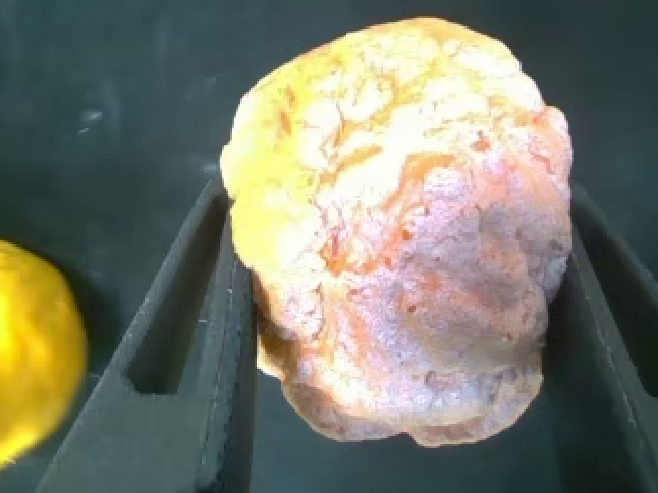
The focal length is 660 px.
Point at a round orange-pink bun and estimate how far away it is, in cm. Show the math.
Location: (398, 157)
Endpoints: (246, 264), (570, 208)
Apparent size = √((570 - 246)² + (264 - 208)²) = 329 px
True size ≈ 4.6 cm
Depth = focal length × true size / apparent size = 660 × 4.6 / 329 = 9.2 cm
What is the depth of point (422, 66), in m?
0.096
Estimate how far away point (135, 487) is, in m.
0.065
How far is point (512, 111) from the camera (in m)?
0.094
